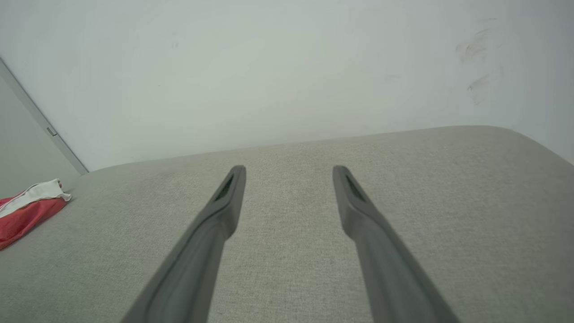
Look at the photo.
Question: Work out how far the spot at [146, 172] is from the camera's viewpoint. Measure in inches. Just the number.
Answer: 19.9

Question: Say the depth of the spot at [206, 53]. Measure in inches. Just the number.
Answer: 22.9

Question: Give me the depth of the spot at [457, 50]. Measure in inches. Just the number.
Answer: 19.4

